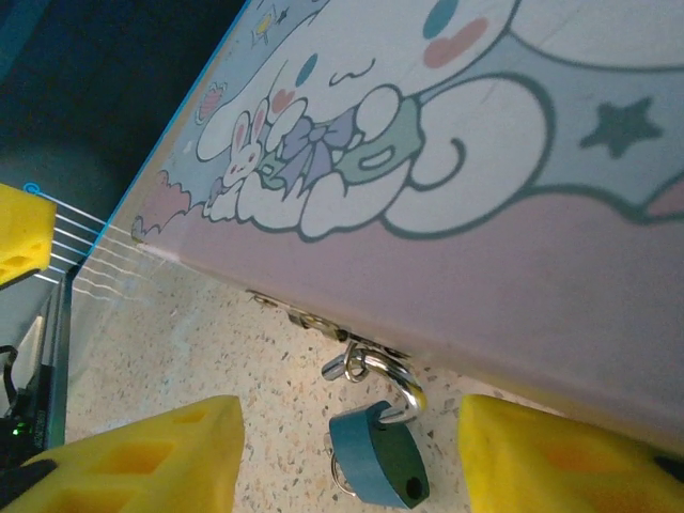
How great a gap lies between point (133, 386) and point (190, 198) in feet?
0.701

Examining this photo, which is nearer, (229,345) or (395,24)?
(395,24)

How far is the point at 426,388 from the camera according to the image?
122 mm

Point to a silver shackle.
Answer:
(398, 376)

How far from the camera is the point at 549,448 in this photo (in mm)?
71

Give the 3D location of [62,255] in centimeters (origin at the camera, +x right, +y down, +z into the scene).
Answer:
(-40.4, -0.7, 59.6)

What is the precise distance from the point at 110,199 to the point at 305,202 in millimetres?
638

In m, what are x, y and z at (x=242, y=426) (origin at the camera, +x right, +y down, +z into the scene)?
(-0.023, 0.038, 0.094)

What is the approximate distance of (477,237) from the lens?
37 mm

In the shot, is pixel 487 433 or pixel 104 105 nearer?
pixel 487 433

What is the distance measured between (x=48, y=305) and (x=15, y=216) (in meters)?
0.494

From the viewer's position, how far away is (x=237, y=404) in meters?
0.091

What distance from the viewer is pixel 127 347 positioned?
30.2 cm

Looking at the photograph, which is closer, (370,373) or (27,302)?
(370,373)

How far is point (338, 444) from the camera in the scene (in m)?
0.112

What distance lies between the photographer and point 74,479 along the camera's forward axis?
6.0cm

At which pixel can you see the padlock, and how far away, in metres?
(379, 462), 0.103 metres

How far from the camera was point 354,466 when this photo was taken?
0.354 feet
